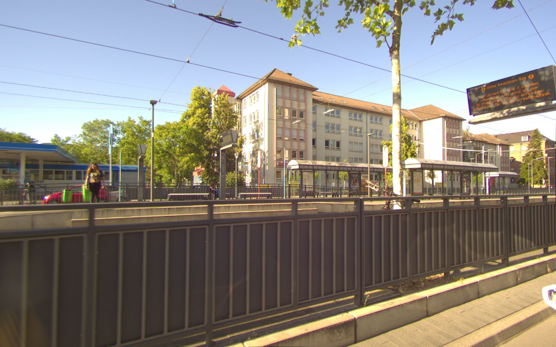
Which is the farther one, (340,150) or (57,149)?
(340,150)

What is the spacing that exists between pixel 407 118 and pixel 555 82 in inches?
2787

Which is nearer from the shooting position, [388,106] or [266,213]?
[388,106]

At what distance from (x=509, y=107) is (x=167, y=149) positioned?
126 ft

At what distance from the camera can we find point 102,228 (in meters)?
8.82

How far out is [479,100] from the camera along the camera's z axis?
6918 mm

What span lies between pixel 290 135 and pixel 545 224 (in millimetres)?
42555

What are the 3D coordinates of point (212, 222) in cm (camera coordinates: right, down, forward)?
(-240, 160, 1020)

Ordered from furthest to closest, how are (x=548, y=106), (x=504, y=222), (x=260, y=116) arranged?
(x=260, y=116) > (x=548, y=106) > (x=504, y=222)

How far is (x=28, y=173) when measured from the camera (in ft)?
133

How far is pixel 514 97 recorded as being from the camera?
6.32 m

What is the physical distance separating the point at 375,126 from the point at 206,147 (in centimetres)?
3964

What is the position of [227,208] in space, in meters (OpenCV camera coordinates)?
(-2.23, 1.36, 12.08)

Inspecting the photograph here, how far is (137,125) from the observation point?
260ft

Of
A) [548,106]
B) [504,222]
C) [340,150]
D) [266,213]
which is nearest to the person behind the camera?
[504,222]

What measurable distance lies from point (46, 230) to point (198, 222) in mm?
4353

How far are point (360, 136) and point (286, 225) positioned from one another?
56904 millimetres

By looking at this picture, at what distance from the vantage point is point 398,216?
296cm

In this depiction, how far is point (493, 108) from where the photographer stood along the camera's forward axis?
22.2 ft

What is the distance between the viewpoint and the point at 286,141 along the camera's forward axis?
46.4 meters

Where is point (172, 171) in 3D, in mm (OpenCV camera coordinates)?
(-14926, -592, 39622)

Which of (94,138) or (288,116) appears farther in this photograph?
(94,138)

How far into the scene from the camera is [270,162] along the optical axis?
44.9 meters
